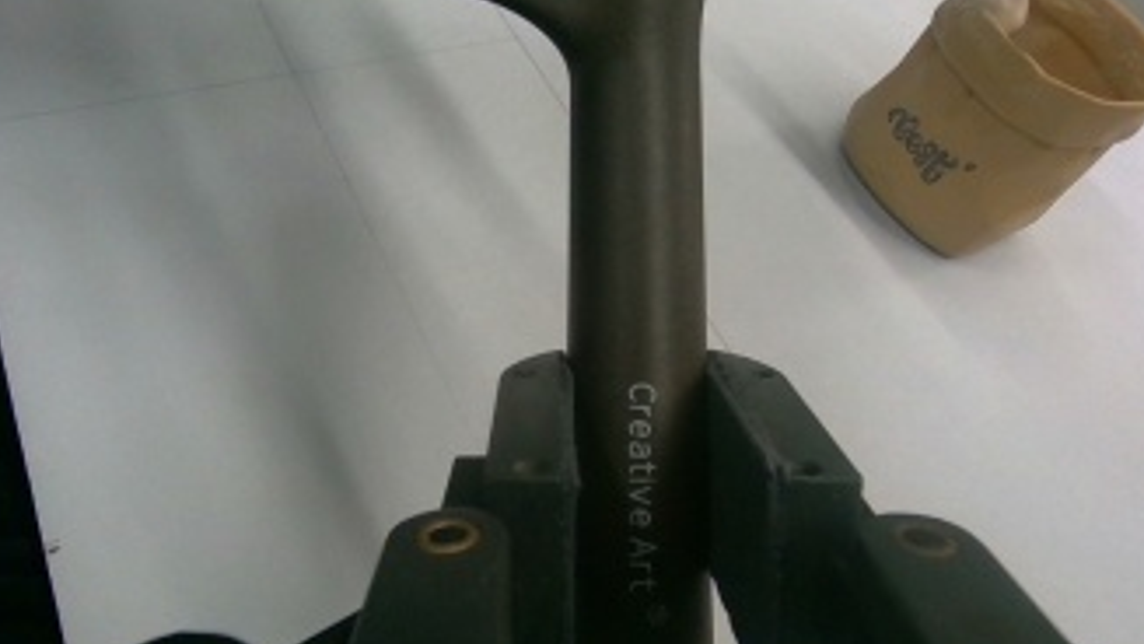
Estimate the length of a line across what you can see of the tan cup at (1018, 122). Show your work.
Real span ≈ 7.5 cm
Edge pixels: (923, 28), (1077, 181)
Span in pixels = √((1077 - 923)² + (181 - 28)²) = 217 px
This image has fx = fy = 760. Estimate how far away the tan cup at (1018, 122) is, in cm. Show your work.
Depth = focal length · real span / span in pixels = 760 · 7.5 / 217 = 26.3 cm
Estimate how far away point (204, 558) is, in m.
0.190
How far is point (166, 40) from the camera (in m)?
0.275
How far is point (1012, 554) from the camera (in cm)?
23.6
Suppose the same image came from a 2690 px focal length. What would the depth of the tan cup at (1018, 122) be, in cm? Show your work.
Depth = focal length · real span / span in pixels = 2690 · 7.5 / 217 = 93.0 cm
